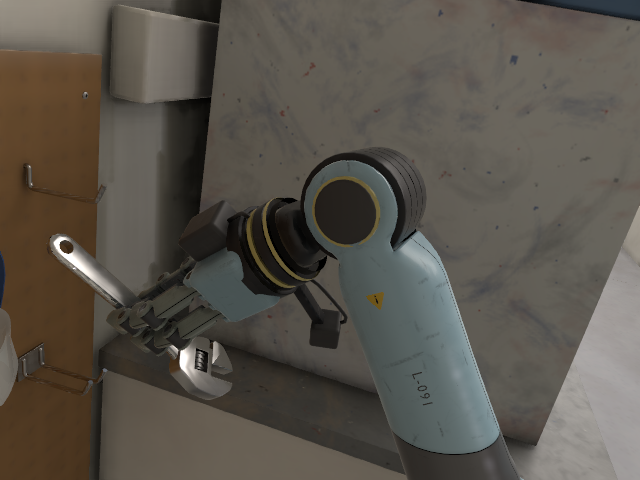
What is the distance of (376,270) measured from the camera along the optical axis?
11.88 inches

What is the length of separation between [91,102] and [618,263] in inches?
191.56

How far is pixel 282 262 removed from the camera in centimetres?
33.4

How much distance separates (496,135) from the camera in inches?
22.74

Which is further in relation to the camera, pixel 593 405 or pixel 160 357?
pixel 593 405

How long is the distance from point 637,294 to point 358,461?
3.936 metres

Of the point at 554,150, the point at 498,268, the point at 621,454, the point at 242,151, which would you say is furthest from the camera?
the point at 621,454

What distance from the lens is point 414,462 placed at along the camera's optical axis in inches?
12.77

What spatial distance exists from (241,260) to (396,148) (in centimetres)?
33.1

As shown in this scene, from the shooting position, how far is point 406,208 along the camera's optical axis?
29.5 cm

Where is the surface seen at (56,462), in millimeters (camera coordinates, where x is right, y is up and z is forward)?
(-328, -277, 637)

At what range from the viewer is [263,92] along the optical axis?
63.4 cm

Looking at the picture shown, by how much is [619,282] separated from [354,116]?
13.511ft

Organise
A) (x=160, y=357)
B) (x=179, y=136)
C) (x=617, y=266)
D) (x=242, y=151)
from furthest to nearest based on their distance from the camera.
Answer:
(x=617, y=266) → (x=179, y=136) → (x=160, y=357) → (x=242, y=151)

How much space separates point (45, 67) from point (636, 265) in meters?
5.074

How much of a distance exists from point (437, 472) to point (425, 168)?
37.7 centimetres

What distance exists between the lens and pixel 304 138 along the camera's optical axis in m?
0.638

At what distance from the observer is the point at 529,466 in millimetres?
644

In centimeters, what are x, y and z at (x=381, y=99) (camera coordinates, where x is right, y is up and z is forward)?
(7.2, 16.5, 59.9)

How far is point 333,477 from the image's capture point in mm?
660

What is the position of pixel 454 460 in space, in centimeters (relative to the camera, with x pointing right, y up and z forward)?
(8.2, -13.4, 31.1)

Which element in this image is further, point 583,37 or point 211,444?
point 211,444
